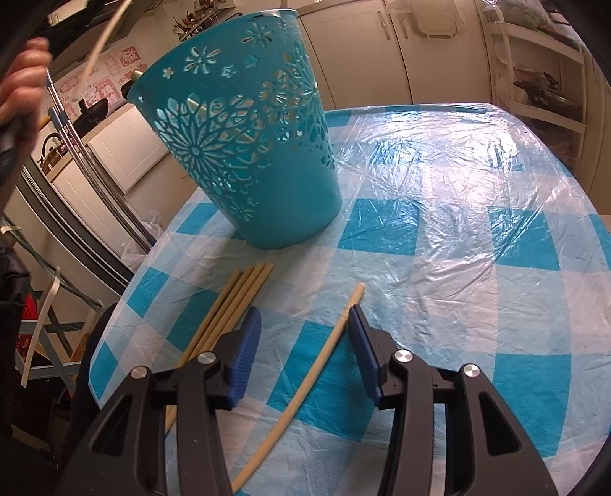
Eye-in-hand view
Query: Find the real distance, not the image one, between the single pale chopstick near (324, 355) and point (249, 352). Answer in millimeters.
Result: 43 mm.
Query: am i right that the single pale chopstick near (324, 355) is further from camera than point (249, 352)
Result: Yes.
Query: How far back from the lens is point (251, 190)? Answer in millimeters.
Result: 139 mm.
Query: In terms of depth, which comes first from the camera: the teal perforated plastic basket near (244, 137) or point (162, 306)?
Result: The teal perforated plastic basket near (244, 137).
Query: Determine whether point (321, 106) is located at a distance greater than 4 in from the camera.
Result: Yes.
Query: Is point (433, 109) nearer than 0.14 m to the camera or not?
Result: No.
